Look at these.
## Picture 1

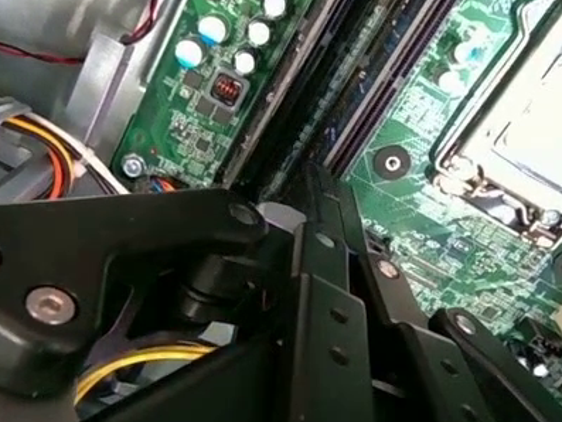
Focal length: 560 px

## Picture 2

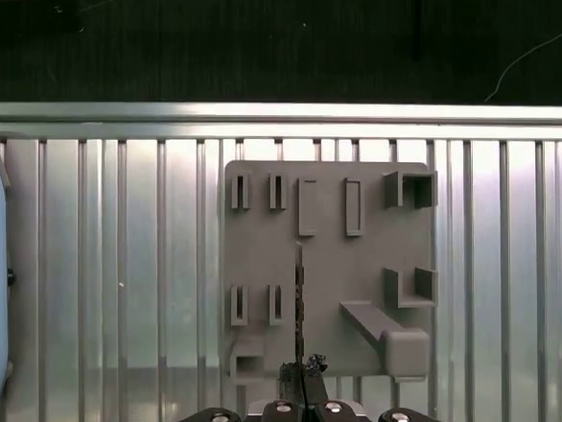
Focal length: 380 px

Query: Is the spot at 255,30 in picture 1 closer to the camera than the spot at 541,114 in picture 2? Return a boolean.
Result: True
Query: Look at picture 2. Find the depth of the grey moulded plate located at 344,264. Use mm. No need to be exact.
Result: 382 millimetres
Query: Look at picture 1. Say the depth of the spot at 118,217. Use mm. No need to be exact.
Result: 97 millimetres
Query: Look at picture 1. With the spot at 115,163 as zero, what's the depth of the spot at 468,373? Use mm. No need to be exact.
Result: -93 millimetres
